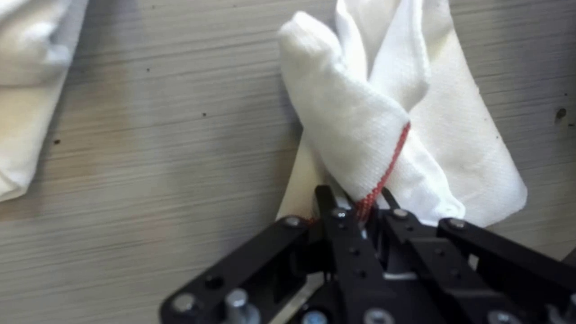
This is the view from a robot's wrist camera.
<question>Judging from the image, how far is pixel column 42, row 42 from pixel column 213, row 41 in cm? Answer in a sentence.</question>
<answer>It comes to 6 cm.</answer>
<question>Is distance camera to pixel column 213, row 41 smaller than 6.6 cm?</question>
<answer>no</answer>
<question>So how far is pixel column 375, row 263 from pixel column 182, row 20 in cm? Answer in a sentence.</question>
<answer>It comes to 13 cm.</answer>
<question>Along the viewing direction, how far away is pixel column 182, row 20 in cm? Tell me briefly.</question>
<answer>Looks like 15 cm.</answer>
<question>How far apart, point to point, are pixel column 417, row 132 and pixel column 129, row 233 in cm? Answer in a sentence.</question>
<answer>The distance is about 16 cm.</answer>
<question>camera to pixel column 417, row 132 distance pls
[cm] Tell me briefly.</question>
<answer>Estimated at 16 cm.</answer>
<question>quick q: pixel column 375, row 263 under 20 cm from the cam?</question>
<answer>yes</answer>
